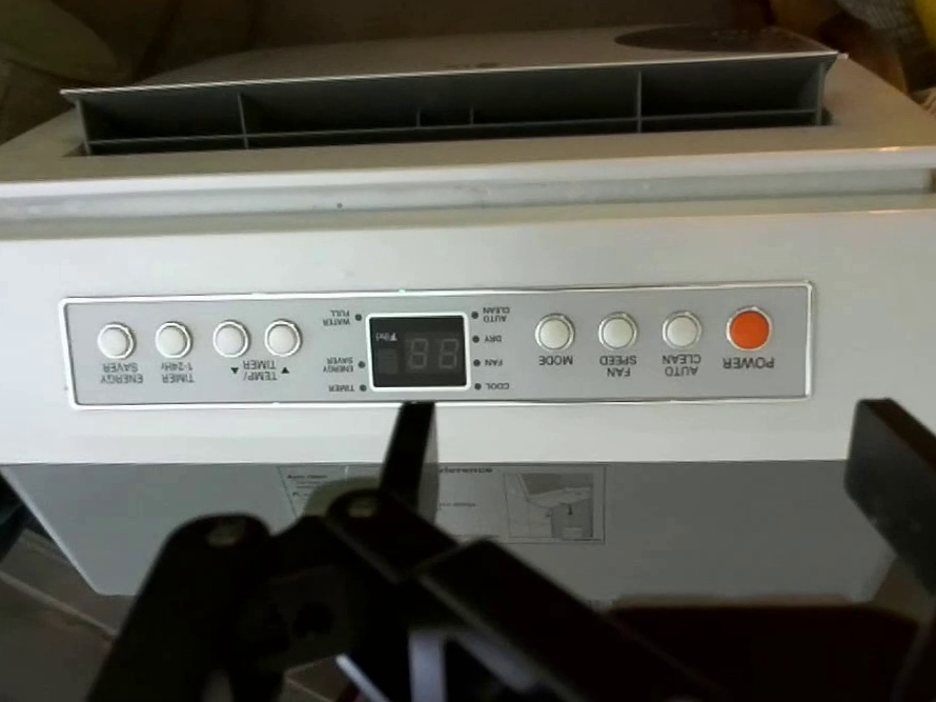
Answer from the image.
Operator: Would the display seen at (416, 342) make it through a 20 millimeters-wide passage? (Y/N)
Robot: N
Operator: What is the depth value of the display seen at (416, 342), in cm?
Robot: That's 32.3 centimeters.
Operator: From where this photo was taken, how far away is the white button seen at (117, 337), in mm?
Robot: I'd estimate 334 millimeters.
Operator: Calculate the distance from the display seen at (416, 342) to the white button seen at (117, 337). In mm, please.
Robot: Somewhere around 132 millimeters.
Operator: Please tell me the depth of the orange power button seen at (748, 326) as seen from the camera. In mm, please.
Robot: The orange power button seen at (748, 326) sits about 311 millimeters away.
